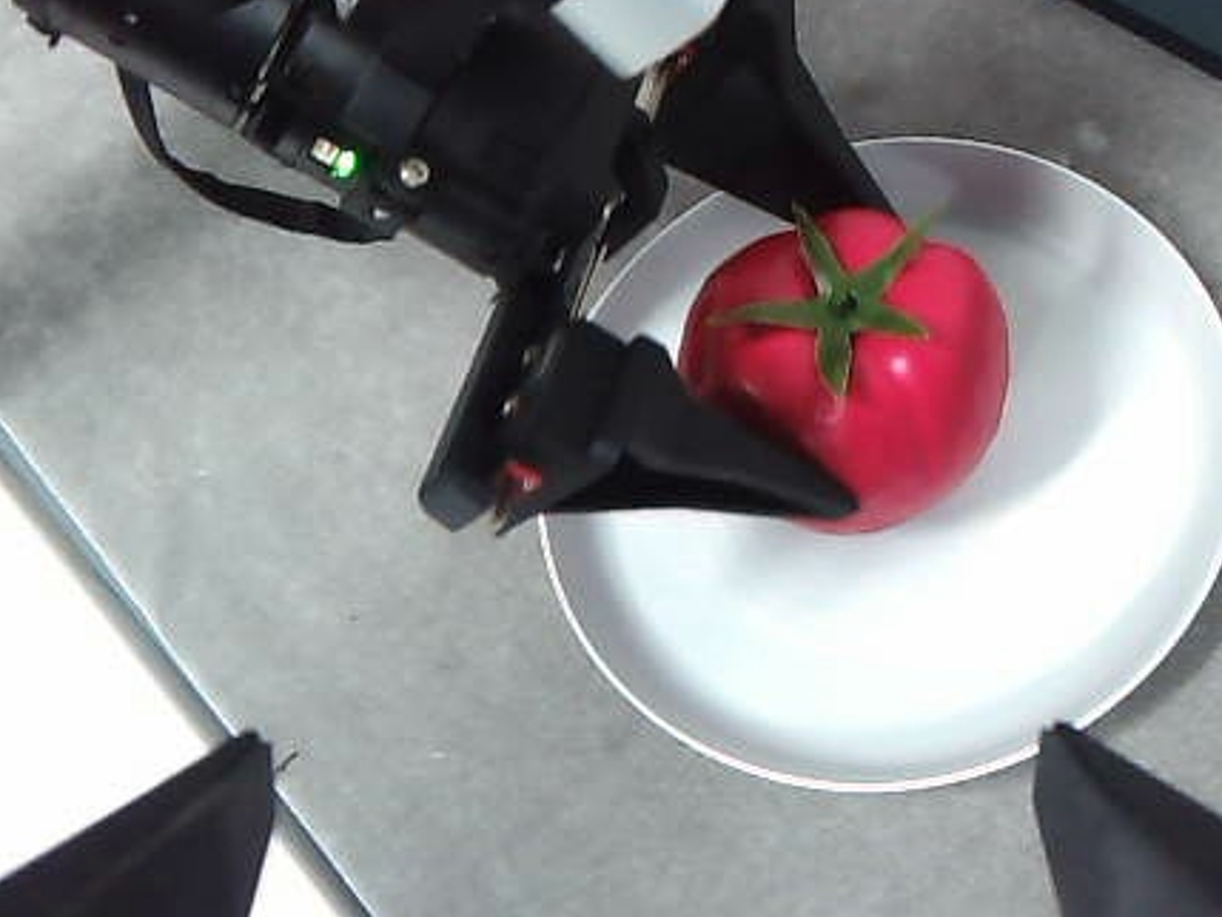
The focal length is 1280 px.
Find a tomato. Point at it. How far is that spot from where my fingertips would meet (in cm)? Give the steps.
Where the fingertips would meet: at (665, 768), depth ≈ 12.3 cm
Tomato: at (850, 337), depth ≈ 28.4 cm
Forward = object depth − fingertip depth = 28.4 − 12.3 = 16.1 cm
Right of the fingertips ≈ 4.2 cm
Down from the fingertips ≈ -5.7 cm
Straight-line distance = √(forward² + right² + down²) = √(16.1² + 4.2² + (-5.7)²) = 17.6 cm
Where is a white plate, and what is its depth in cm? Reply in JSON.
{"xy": [907, 656], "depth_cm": 32.9}
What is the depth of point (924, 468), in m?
0.29
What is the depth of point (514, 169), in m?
0.24
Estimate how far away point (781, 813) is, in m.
0.33
